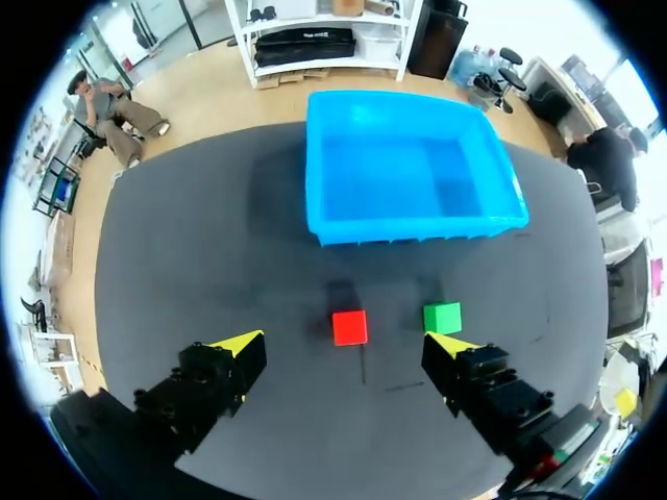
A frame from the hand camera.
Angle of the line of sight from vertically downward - 14 degrees
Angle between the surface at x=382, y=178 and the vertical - 88 degrees
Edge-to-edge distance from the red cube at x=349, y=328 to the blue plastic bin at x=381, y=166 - 2.4 inches
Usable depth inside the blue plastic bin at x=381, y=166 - 2.7 inches
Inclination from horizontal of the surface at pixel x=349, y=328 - 1 degree
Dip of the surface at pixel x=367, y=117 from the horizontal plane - 87 degrees
